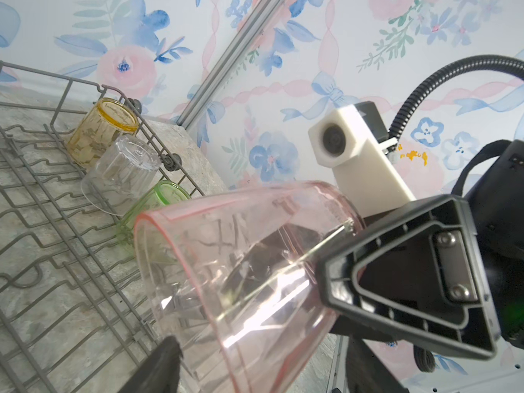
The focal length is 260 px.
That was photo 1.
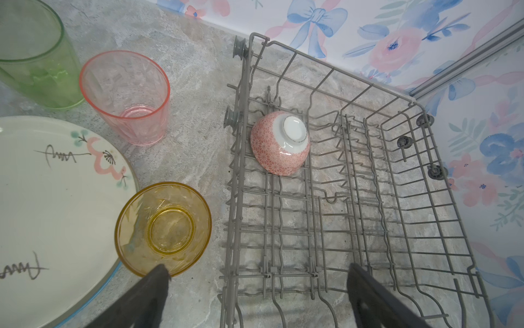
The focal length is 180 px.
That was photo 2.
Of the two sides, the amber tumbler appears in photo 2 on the left.
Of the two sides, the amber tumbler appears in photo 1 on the left.
